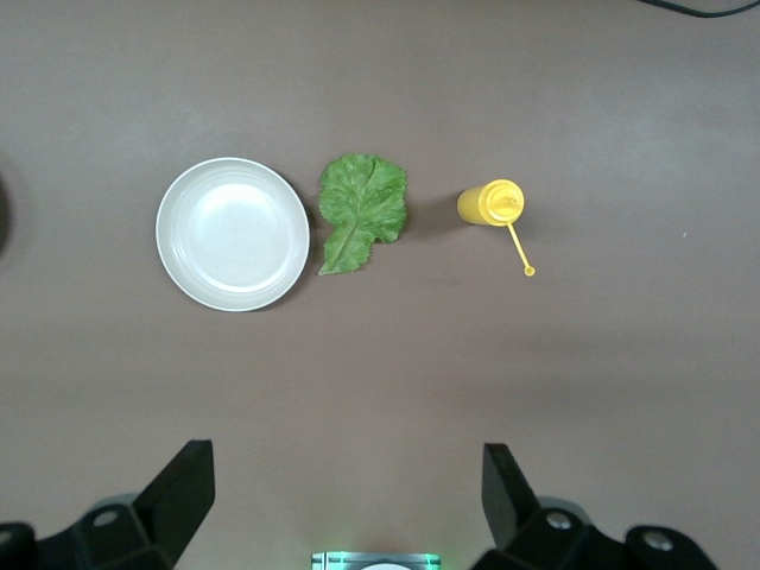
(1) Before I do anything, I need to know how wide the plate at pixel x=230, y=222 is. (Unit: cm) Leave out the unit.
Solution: 20.3
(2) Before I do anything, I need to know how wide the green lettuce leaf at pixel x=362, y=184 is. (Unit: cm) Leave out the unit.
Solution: 10.8
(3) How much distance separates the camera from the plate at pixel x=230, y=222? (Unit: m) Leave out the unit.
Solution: 0.610
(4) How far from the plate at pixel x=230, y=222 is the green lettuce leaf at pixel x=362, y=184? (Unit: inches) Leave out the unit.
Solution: 7.2
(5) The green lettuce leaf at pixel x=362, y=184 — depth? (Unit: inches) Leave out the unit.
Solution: 23.1
